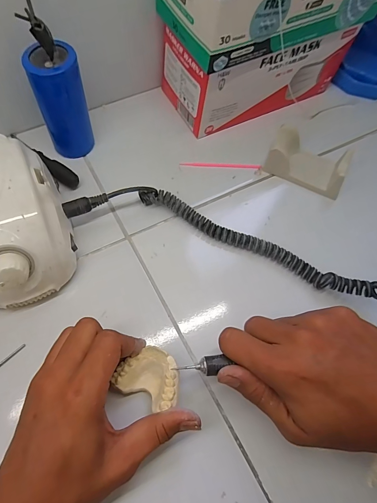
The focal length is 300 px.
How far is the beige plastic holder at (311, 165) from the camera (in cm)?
34.8
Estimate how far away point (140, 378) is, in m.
0.242
